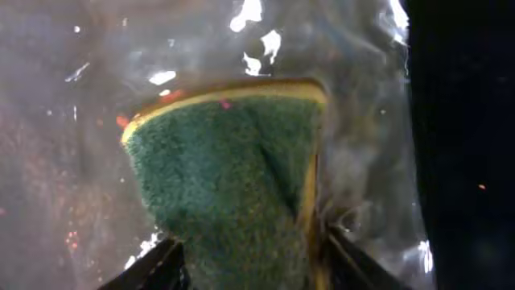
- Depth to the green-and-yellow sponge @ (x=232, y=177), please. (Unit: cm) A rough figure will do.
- Roughly 8 centimetres.
